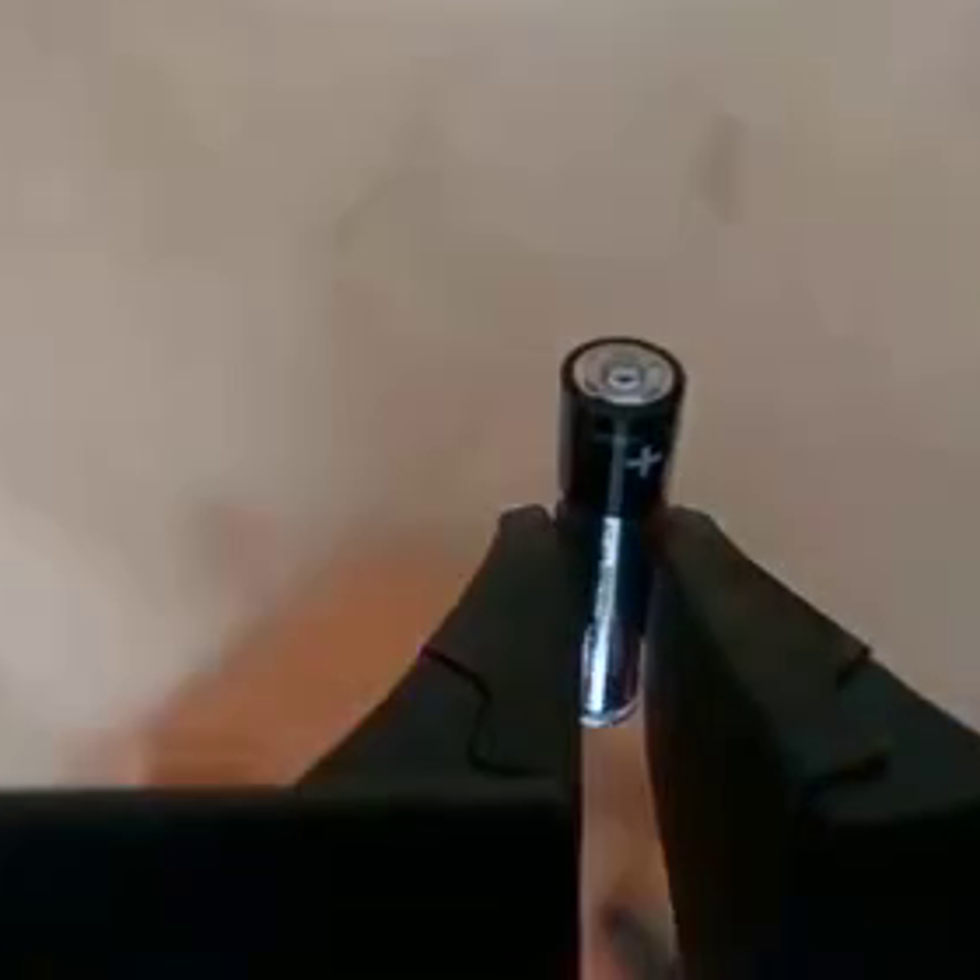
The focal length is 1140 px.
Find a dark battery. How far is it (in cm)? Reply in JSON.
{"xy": [614, 435], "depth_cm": 9.3}
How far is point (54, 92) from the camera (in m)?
0.22
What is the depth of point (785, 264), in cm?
20.2
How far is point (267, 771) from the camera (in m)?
0.26
